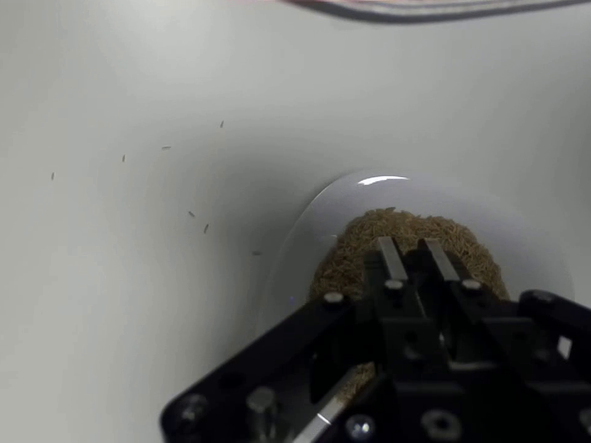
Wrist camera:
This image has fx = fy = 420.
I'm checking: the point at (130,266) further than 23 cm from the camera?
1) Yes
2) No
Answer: 1
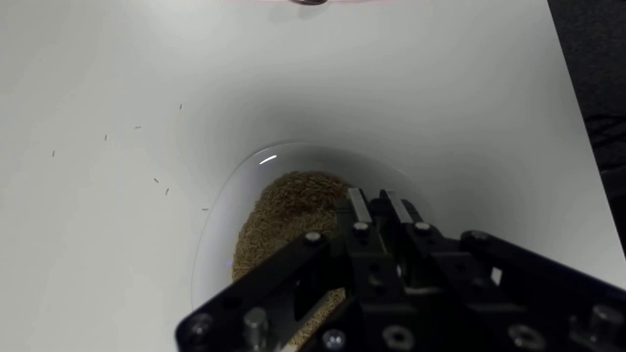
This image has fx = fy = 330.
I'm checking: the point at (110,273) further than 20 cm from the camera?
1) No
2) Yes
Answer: 2
